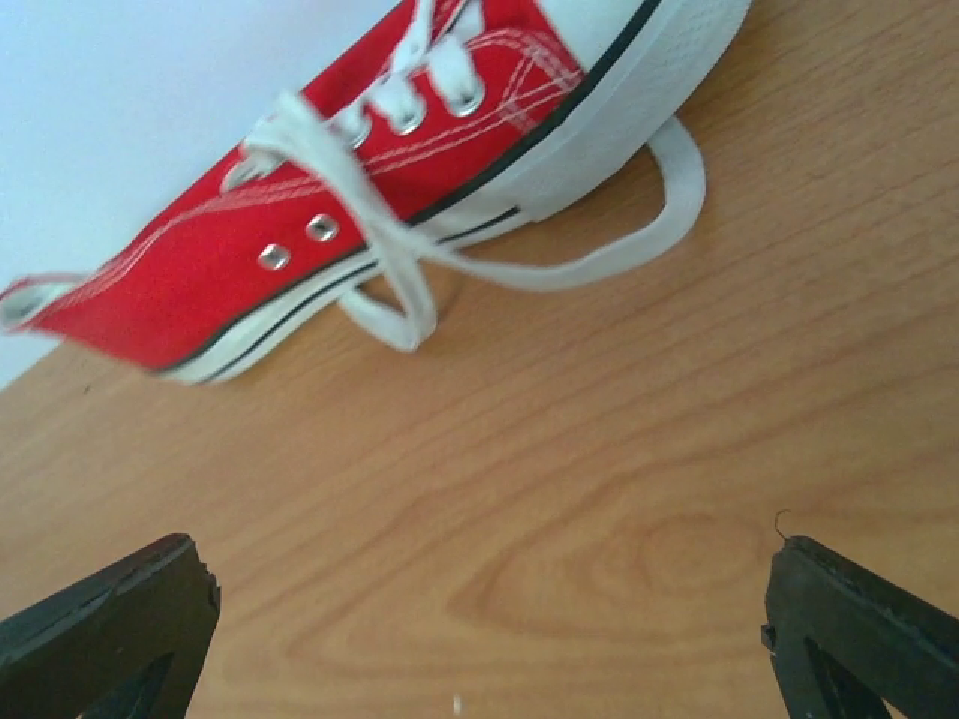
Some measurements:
Prompt: I need to point straight at the white sole at <607, 128>. How much left/right, how much up/down? (in centimetres)
Response: right: 2.8 cm and up: 6.1 cm

Prompt: Left/right offset of the shoe at <474, 116> with respect to the end effector? (in centimetres)
Response: left: 0.4 cm

Prompt: What's the remaining forward stroke to the white sole at <607, 128>? (in centimetres)
Response: approximately 7.8 cm

